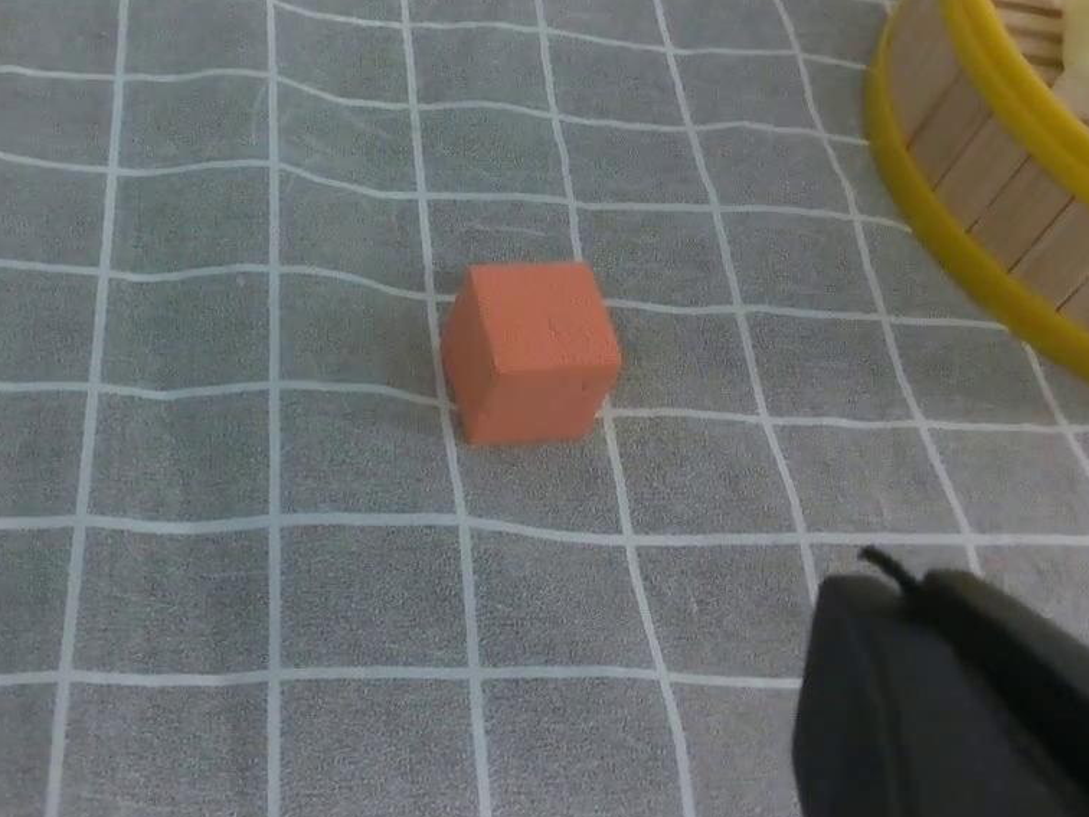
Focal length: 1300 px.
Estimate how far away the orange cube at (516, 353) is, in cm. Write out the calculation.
Physical size ≈ 4.9 cm
Edges: (443, 356), (620, 350)
Size in pixels = √((620 − 443)² + (356 − 350)²) = 177 px
Distance = focal length × physical size ÷ size in pixels = 1300 × 4.9 ÷ 177 = 36.0 cm
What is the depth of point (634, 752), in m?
0.31
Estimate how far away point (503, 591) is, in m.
0.33
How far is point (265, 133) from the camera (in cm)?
39.9
